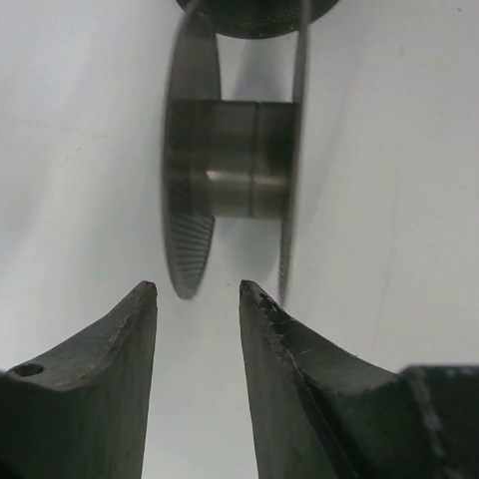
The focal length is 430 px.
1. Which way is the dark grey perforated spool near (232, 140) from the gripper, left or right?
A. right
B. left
A. right
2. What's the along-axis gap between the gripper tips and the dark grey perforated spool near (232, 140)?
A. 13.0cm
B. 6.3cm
A. 13.0cm
